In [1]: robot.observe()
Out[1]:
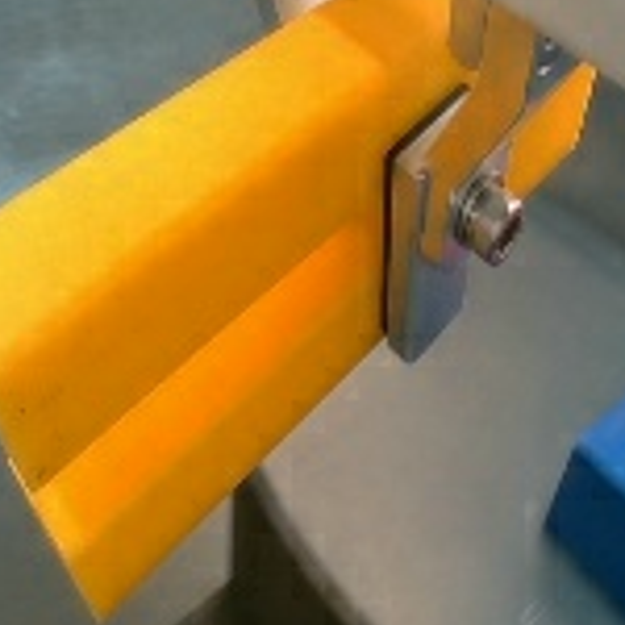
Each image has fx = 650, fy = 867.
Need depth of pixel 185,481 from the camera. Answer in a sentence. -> The estimated depth of pixel 185,481 from the camera is 0.112 metres.
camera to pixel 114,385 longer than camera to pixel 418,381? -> Nope.
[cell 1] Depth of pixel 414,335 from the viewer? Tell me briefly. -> The distance from the camera to pixel 414,335 is 0.132 metres.
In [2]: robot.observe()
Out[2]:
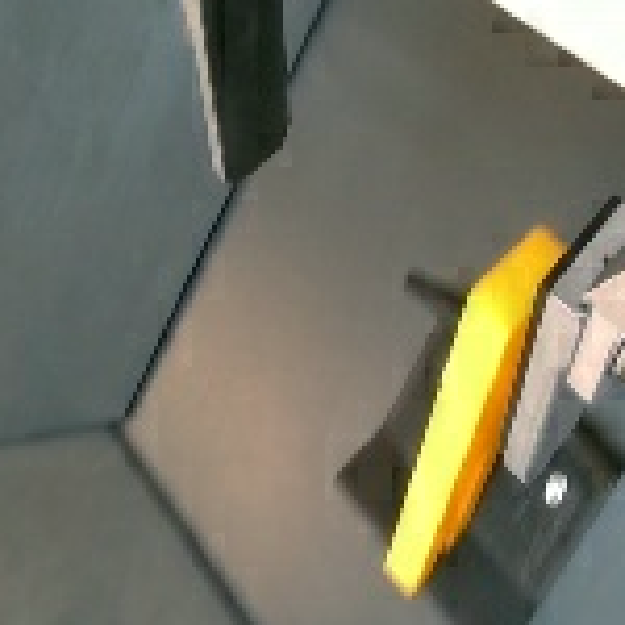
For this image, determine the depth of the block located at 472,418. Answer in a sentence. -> Measured from the camera, the block located at 472,418 is 0.258 metres away.
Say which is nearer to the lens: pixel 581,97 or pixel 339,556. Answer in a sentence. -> Weighing pixel 581,97 against pixel 339,556 for camera distance, the nearer is pixel 581,97.
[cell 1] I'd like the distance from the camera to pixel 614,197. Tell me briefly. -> The z-distance from the camera to pixel 614,197 is 0.545 metres.
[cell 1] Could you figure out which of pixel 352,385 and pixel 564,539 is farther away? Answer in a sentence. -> From the camera's viewpoint, the farther of pixel 352,385 and pixel 564,539 is pixel 352,385.
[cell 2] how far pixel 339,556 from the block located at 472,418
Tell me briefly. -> Straight-line distance, pixel 339,556 to the block located at 472,418: 0.181 metres.
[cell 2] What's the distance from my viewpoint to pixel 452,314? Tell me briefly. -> The camera is separated from pixel 452,314 by 0.319 metres.
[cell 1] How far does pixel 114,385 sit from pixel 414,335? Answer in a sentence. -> A straight line from pixel 414,335 to pixel 114,385 would be 0.063 metres long.
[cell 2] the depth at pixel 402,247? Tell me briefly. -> The depth at pixel 402,247 is 0.401 metres.
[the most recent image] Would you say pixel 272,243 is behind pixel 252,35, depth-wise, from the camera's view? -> Yep.
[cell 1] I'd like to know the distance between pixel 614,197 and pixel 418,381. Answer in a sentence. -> The segment joining pixel 614,197 and pixel 418,381 has a length of 0.256 metres.
